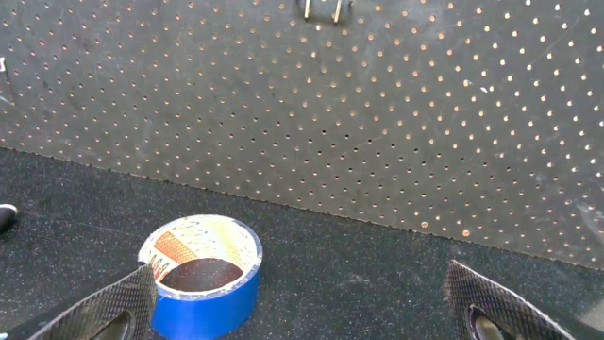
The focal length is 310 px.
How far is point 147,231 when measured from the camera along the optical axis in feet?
1.03

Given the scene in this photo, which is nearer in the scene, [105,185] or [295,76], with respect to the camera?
[295,76]

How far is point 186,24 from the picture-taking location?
31.0 centimetres

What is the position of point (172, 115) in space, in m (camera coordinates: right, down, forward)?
(-0.146, -0.066, 0.353)

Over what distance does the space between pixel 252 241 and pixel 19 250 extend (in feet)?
0.69

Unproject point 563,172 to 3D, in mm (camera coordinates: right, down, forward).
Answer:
(282, -1, 328)

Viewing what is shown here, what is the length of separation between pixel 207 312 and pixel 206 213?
0.15 m

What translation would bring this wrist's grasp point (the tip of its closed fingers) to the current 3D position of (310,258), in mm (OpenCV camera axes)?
(10, 57, 218)

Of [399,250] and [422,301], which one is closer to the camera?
[422,301]

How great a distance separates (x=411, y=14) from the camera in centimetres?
28.4

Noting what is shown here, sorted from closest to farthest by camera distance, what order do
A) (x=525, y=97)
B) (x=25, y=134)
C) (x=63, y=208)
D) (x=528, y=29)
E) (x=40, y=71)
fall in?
(x=528, y=29)
(x=525, y=97)
(x=63, y=208)
(x=40, y=71)
(x=25, y=134)

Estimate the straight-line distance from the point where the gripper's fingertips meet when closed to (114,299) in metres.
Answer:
0.05

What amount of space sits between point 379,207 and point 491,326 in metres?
0.30

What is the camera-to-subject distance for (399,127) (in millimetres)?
328

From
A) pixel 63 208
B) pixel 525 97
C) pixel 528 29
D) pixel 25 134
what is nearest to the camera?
pixel 528 29

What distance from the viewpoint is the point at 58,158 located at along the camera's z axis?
1.300 feet

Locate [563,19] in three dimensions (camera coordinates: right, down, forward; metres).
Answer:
(0.234, -0.136, 0.272)

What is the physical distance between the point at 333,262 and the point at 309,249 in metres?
0.03

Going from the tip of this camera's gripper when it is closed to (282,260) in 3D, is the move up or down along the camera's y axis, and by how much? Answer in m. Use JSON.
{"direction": "down", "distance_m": 0.057}

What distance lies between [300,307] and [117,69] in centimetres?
31.4

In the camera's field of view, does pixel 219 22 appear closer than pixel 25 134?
Yes

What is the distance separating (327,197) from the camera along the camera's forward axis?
37.4 cm

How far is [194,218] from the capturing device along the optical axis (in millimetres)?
267

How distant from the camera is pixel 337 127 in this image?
13.22 inches

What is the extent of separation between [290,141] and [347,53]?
11.0 cm

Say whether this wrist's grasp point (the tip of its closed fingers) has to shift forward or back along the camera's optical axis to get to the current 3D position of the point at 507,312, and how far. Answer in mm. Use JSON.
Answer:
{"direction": "back", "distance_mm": 28}

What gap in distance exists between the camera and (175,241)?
0.865 ft
